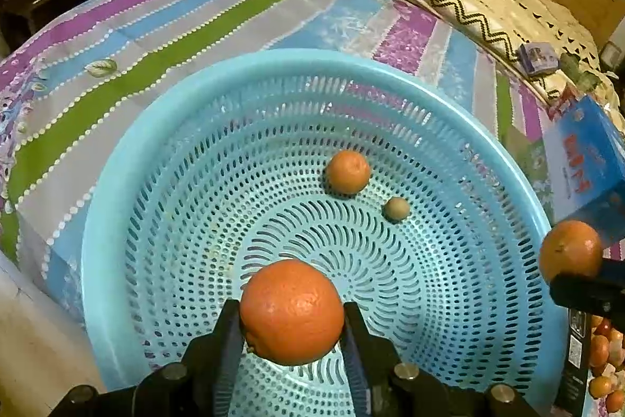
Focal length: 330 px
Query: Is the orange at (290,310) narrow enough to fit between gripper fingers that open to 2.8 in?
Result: Yes
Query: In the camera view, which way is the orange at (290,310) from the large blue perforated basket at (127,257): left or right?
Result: right
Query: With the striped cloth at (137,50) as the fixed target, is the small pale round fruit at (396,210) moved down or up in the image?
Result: up
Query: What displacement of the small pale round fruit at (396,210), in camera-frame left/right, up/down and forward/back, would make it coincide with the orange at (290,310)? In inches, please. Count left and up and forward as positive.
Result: [+4.0, -1.7, -8.5]
